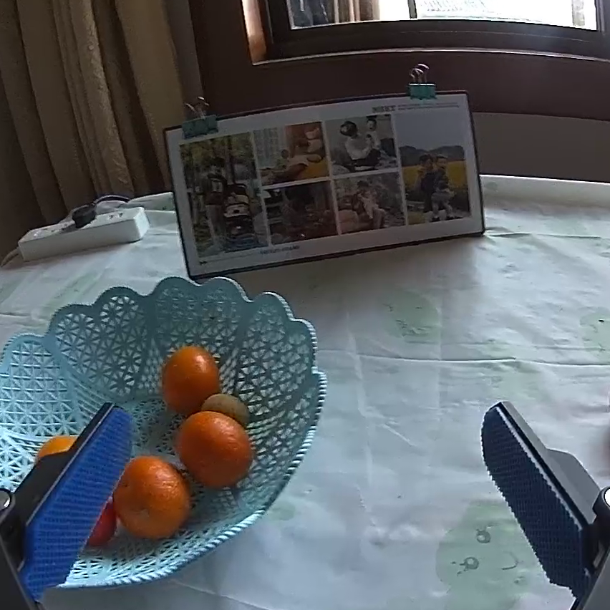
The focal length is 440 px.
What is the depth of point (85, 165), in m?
0.782
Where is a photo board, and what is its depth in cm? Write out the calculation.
Position in the image: (328, 181)
Edge pixels: (314, 106), (336, 253)
Apparent size = √((336 − 314)² + (253 − 106)²) = 149 px
Real size ≈ 13.9 cm
Depth = focal length × real size / apparent size = 440 × 13.9 / 149 = 41.0 cm
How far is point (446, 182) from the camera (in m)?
0.401
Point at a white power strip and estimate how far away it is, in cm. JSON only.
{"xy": [86, 231], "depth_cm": 50.1}
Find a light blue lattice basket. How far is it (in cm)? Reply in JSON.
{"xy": [92, 338], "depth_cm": 28.2}
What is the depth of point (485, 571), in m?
0.150
